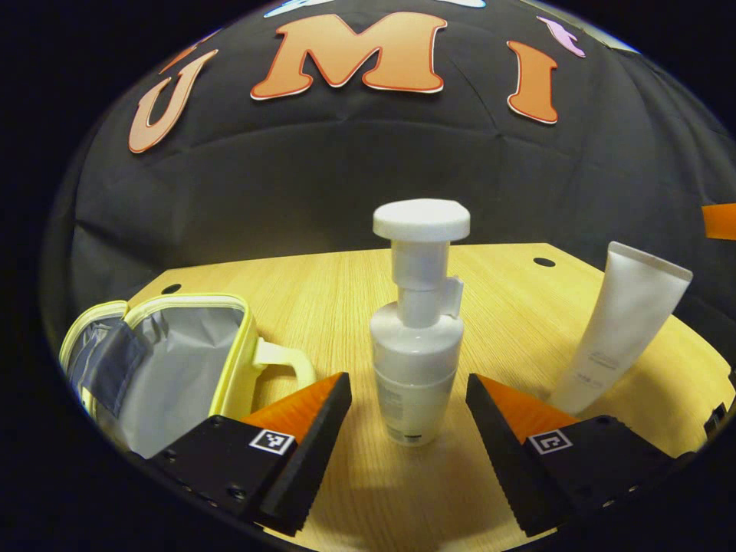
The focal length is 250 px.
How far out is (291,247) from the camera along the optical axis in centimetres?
53.0

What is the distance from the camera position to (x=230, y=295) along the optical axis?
0.262 m

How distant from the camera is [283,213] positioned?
0.481m

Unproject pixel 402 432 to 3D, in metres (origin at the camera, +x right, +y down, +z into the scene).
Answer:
(0.018, 0.118, 0.131)

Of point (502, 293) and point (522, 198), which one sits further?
point (522, 198)

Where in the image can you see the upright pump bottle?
[417, 337]

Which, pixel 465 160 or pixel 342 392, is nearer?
pixel 342 392

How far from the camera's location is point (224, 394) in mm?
137

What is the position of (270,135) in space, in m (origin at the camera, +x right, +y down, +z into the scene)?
(-0.201, -0.303, 0.373)

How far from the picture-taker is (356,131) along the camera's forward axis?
383 millimetres

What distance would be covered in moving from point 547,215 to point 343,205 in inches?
20.31

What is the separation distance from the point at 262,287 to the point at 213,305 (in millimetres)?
165

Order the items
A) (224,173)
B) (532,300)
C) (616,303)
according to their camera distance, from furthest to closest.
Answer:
(224,173) → (532,300) → (616,303)

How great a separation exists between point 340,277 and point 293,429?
0.367 metres

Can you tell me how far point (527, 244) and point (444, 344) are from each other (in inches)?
22.97

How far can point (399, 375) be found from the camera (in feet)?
0.334

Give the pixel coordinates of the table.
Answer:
[517,307]

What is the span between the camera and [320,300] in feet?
1.233

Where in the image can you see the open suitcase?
(164, 368)

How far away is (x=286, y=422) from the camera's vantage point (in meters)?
0.087
